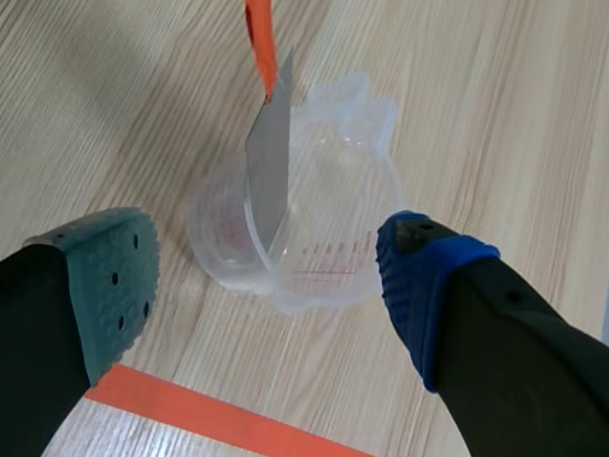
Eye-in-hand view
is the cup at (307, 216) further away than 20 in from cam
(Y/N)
N
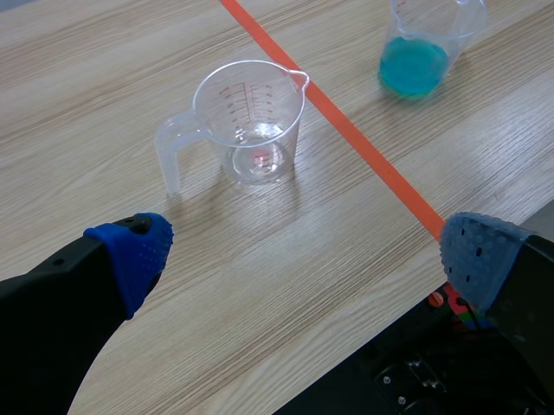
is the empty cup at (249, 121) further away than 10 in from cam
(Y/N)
Y
